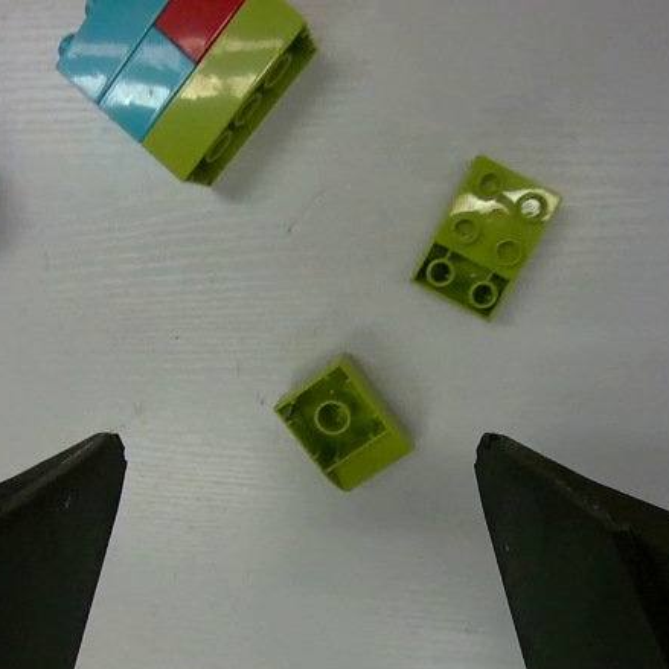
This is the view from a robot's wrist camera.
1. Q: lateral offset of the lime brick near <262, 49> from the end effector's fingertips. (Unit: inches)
left: 0.4in
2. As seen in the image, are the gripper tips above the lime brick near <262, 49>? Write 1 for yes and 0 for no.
0
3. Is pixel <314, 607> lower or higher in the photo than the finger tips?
lower
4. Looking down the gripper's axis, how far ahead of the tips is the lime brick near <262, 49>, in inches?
4.4in
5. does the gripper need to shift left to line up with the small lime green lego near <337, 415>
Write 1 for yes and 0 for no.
0
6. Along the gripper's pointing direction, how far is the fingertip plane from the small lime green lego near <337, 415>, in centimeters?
5.3cm
